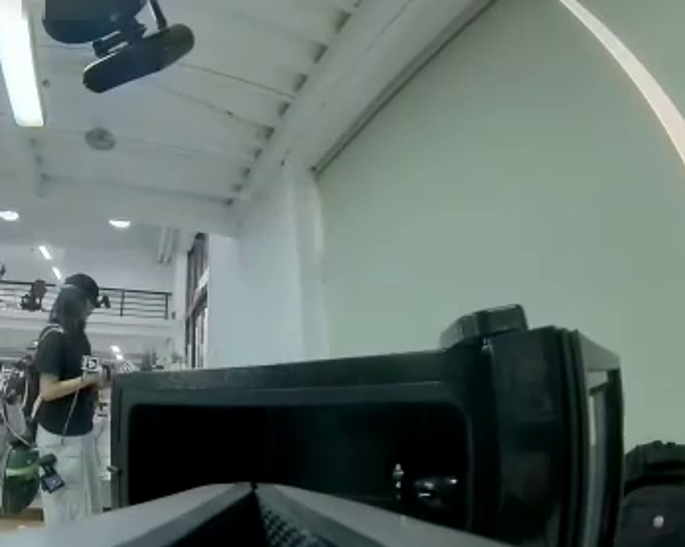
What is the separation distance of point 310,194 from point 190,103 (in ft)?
3.461

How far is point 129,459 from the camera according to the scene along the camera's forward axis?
0.690ft

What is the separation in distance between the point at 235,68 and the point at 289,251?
123.4 centimetres

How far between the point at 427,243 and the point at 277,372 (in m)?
1.270

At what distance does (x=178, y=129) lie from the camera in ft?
6.431

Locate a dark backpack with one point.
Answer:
[662,532]

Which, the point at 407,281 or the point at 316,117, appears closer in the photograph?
the point at 407,281

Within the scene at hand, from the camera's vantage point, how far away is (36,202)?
1.776 meters

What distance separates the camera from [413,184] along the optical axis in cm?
151.1

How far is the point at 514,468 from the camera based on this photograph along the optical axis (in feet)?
0.436

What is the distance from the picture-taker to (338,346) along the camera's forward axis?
1723mm

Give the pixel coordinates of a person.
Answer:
(66, 395)

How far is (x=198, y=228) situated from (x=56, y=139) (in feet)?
4.953

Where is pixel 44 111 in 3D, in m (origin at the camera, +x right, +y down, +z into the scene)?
(-1.582, -1.068, 1.114)

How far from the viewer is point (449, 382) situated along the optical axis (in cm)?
18.6

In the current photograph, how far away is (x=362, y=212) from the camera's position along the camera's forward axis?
5.824 feet

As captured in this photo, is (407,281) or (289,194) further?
(289,194)

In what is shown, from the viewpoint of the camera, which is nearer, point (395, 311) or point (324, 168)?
point (395, 311)

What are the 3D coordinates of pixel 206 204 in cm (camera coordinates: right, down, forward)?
(-132.2, -74.3, 279.8)
